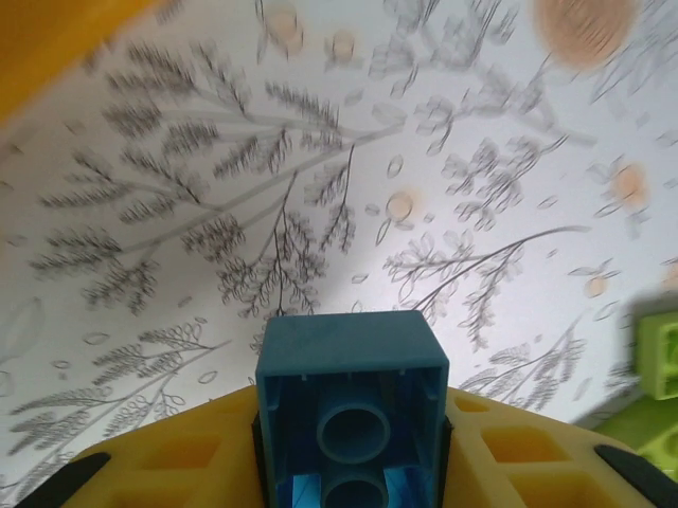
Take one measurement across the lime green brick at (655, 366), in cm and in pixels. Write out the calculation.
Actual size ≈ 3.3 cm
Edge pixels: (655, 313), (655, 398)
Apparent size = 398 − 313 = 85 px
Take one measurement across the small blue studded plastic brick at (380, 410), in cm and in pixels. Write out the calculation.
Actual size ≈ 3.3 cm
Edge pixels: (260, 414), (445, 408)
Apparent size = √((445 − 260)² + (414 − 408)²) = 185 px
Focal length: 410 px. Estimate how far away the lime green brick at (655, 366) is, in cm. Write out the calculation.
Distance from the camera = focal length × actual size / apparent size = 410 × 3.3 / 85 = 15.9 cm
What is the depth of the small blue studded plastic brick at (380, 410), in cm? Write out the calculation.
Distance from the camera = focal length × actual size / apparent size = 410 × 3.3 / 185 = 7.3 cm
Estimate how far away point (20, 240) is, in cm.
12.1
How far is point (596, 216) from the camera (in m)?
0.159
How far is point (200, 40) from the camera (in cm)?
12.3
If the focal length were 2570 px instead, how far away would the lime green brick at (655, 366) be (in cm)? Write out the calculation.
Distance from the camera = focal length × actual size / apparent size = 2570 × 3.3 / 85 = 99.8 cm
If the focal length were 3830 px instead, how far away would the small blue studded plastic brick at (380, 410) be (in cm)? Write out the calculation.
Distance from the camera = focal length × actual size / apparent size = 3830 × 3.3 / 185 = 68.3 cm
